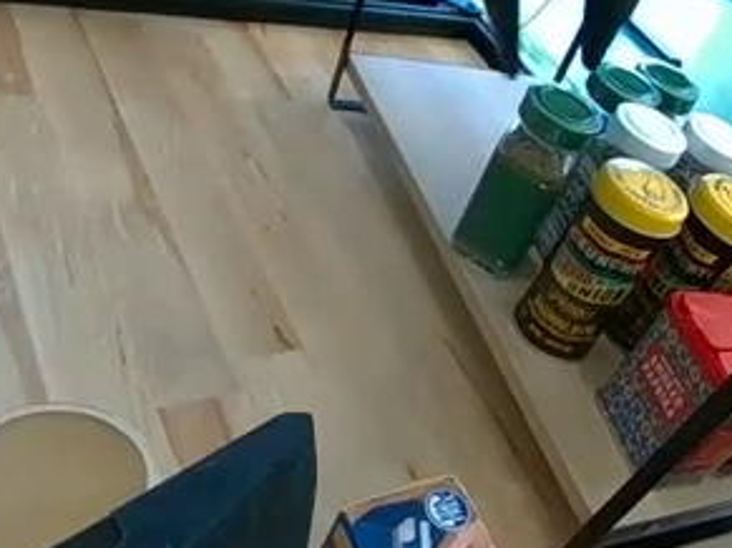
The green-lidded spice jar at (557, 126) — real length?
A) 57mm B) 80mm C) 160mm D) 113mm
D)
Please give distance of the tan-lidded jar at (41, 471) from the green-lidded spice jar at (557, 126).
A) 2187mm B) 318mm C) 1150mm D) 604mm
B)
